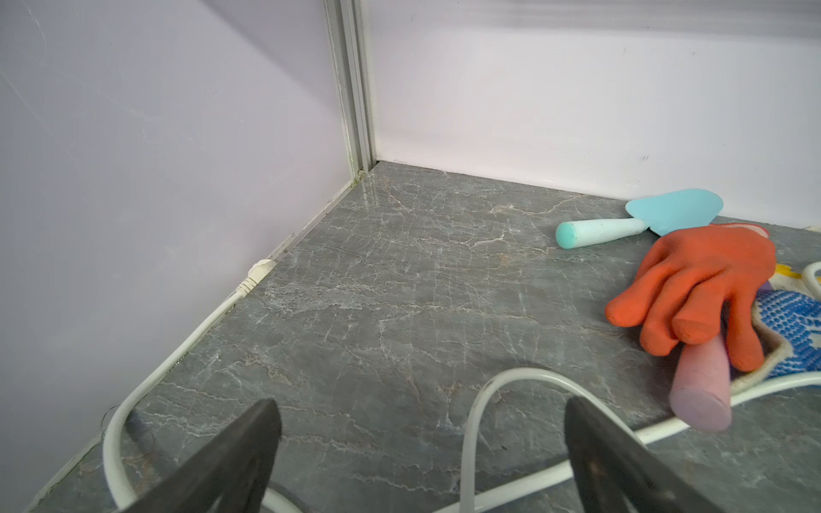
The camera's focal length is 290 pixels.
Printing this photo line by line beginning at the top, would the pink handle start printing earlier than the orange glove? No.
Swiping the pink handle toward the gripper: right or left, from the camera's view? Left.
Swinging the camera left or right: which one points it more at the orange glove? Right.
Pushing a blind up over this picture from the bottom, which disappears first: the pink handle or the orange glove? The pink handle.
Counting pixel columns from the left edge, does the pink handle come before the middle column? No.
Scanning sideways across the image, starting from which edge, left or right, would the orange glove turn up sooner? Right.
